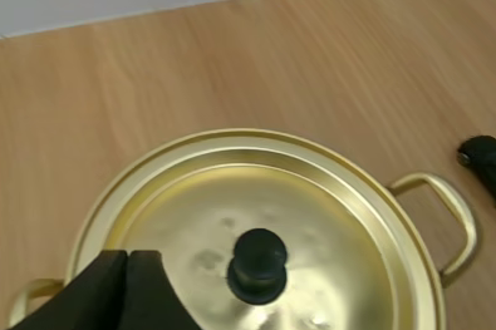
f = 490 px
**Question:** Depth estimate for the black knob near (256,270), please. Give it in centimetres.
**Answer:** Depth: 20.0 centimetres.

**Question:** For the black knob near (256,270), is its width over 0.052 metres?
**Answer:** No

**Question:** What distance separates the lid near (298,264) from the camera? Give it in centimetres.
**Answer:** It's roughly 22.7 centimetres from the lens.

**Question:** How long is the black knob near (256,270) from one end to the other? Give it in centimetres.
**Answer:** close to 3.4 centimetres

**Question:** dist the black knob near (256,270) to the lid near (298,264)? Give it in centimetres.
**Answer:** About 3.6 centimetres, straight-line.

